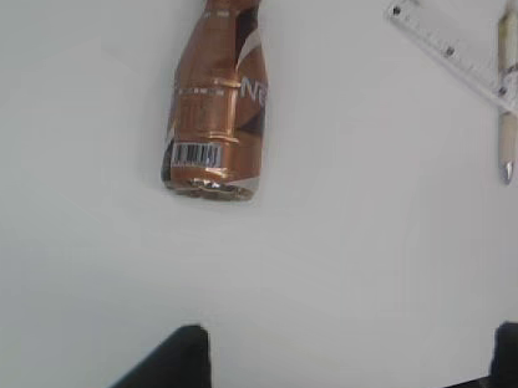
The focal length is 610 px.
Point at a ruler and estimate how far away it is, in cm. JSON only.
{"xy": [430, 29], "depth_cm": 45.9}
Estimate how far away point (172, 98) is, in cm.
37.0
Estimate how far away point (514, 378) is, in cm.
10.5
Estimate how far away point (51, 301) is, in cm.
36.9
